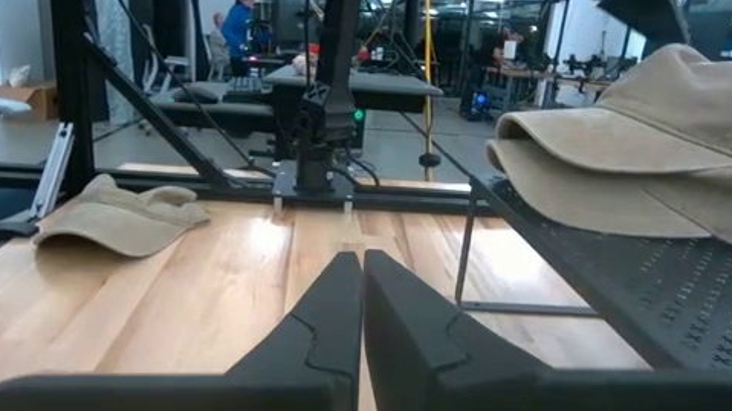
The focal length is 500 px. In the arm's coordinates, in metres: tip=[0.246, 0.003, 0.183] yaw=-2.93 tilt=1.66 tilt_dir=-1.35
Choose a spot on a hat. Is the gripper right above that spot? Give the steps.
Hat: at (693, 115)
Going straight down, the gripper lands: below the picture
Gap right in the picture ≈ 0.237 m
Gap up in the picture ≈ 0.229 m
Picture right, in the arm's axes = (cos(yaw), sin(yaw)) = (cos(-2.93), sin(-2.93)) = (-0.978, -0.210)
Picture up, in the arm's axes = (-sin(yaw), cos(yaw)) = (0.210, -0.978)
Move = gap right · picture right + gap up · picture up = 0.237 · (-0.978, -0.210) + 0.229 · (0.210, -0.978) = (-0.184, -0.274) m
Goal = tip + move = (0.246, 0.003) + (-0.184, -0.274) = (0.062, -0.271) m
Distance to move = √((-0.184)² + (-0.274)²) = 0.330 m
Lined up (within 0.02 m)? 0.330 ≥ 0.02, so no
